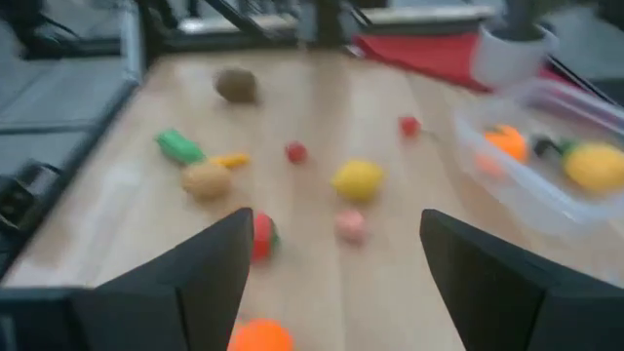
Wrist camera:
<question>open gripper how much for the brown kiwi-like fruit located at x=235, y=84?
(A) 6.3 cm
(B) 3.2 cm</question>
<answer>(A) 6.3 cm</answer>
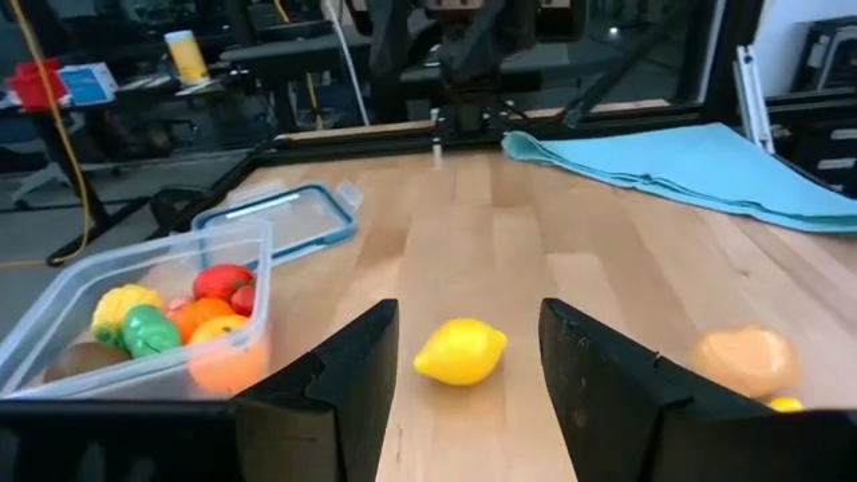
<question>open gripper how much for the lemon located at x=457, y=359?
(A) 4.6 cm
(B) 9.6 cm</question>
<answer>(A) 4.6 cm</answer>
